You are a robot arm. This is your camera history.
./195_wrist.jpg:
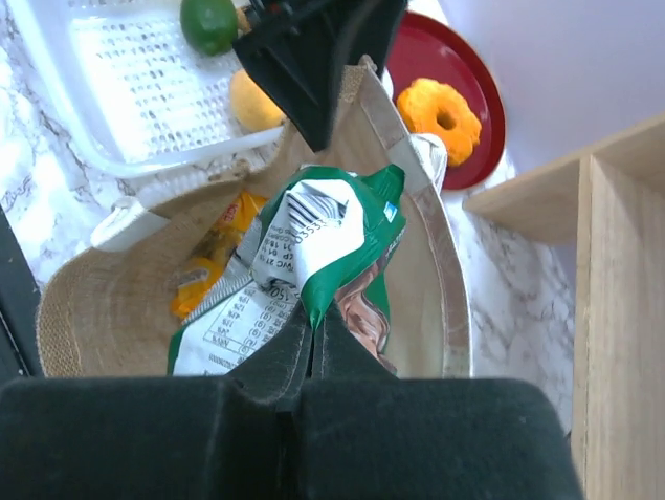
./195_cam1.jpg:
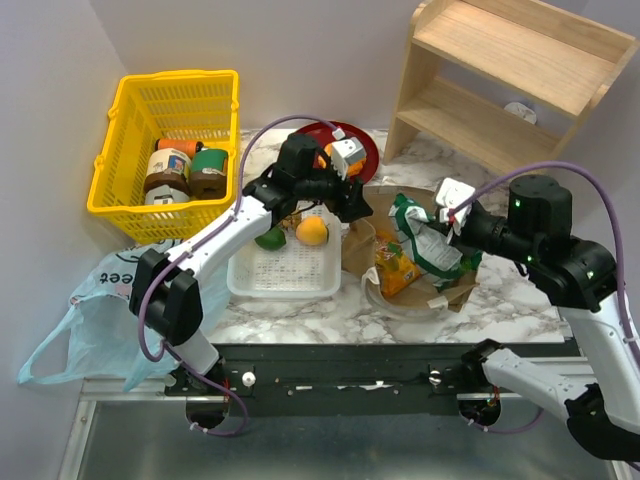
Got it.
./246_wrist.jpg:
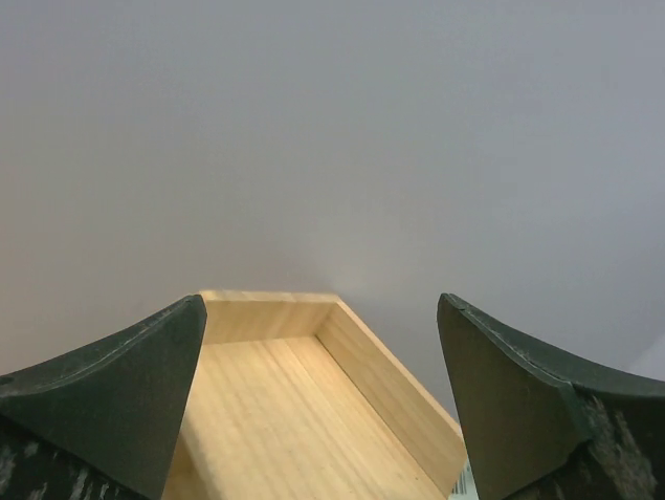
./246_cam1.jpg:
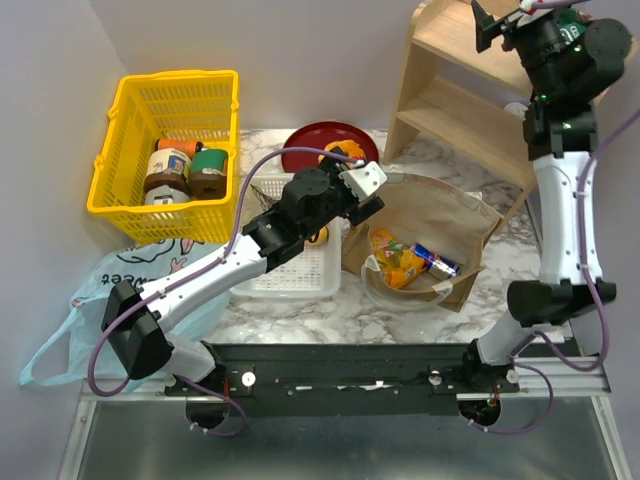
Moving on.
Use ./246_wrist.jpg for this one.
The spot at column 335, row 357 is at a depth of 45.9 centimetres.
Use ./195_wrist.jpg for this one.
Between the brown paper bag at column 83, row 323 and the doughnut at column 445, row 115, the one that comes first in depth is the brown paper bag.
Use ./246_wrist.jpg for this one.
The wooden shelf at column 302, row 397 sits 38.5 centimetres from the camera.
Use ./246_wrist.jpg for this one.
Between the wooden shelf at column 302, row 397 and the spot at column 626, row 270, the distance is 38.0 centimetres.
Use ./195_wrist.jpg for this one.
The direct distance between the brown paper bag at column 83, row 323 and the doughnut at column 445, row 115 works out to 54.5 centimetres.
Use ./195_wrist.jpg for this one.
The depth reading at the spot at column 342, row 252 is 13.7 centimetres.
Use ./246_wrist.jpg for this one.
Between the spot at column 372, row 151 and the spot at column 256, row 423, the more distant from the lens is the spot at column 372, row 151.
